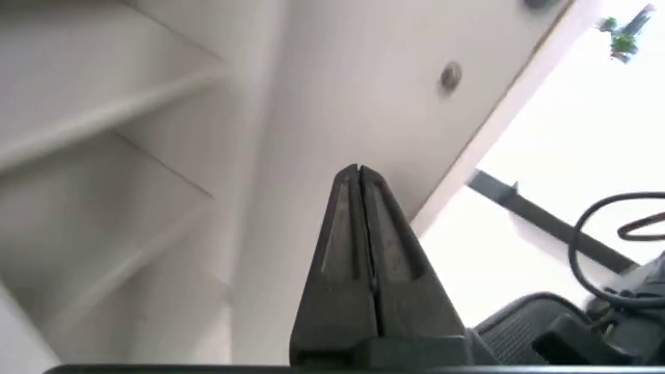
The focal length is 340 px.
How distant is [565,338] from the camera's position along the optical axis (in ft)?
0.689

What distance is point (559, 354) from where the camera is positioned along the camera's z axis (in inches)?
8.57

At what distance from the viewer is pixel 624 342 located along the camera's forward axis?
199 millimetres
